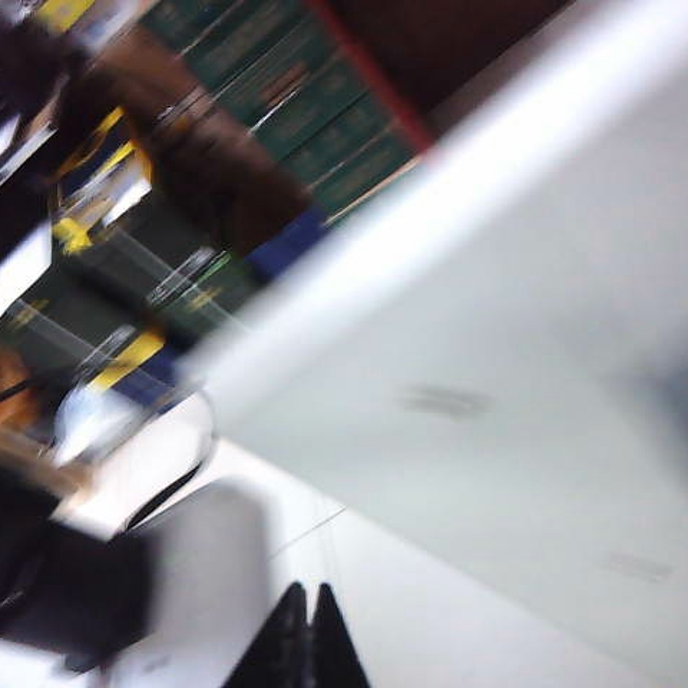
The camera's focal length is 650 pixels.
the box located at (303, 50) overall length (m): 0.15
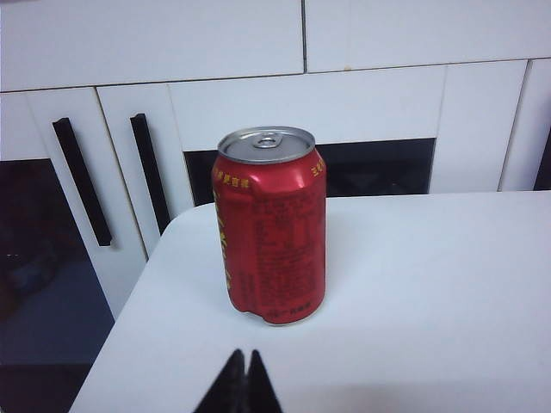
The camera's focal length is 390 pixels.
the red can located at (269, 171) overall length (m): 0.12
